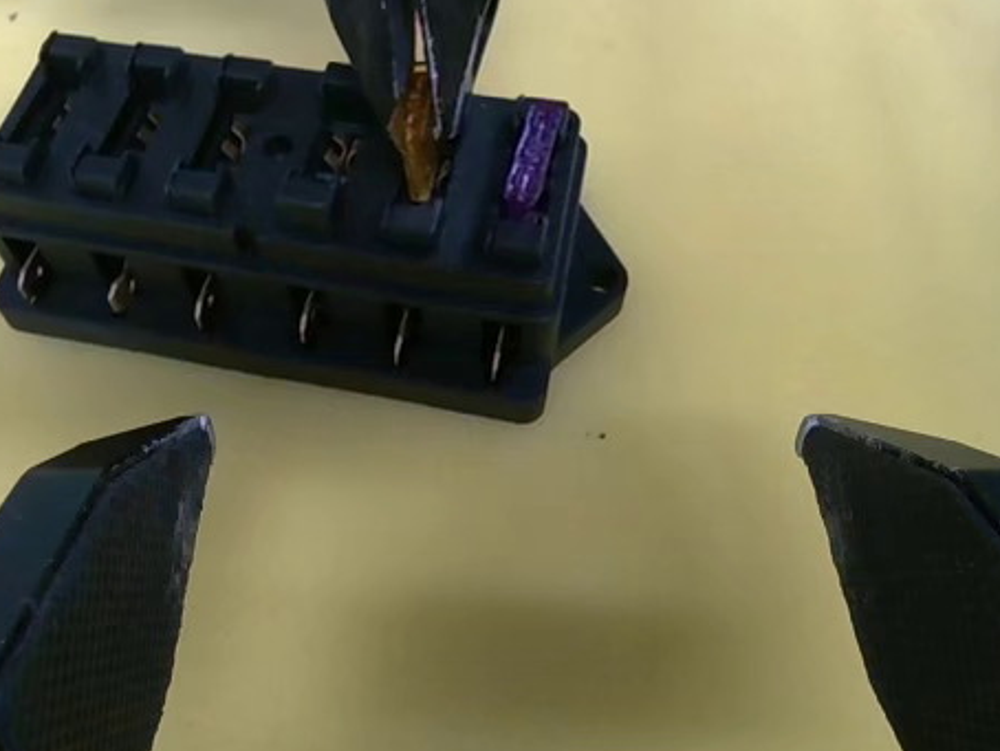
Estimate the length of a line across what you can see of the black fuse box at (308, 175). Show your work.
True size ≈ 4.8 cm
Edges: (272, 376), (329, 66)
Size in the image = √((329 − 272)² + (376 − 66)²) = 315 px
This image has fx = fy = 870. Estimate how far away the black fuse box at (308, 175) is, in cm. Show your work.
Distance = focal length × true size ÷ size in the image = 870 × 4.8 ÷ 315 = 13.3 cm
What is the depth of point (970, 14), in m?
0.182
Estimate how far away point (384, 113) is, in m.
0.118
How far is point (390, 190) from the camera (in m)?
0.124
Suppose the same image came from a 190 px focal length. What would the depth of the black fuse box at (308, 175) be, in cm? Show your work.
Distance = focal length × true size ÷ size in the image = 190 × 4.8 ÷ 315 = 2.9 cm
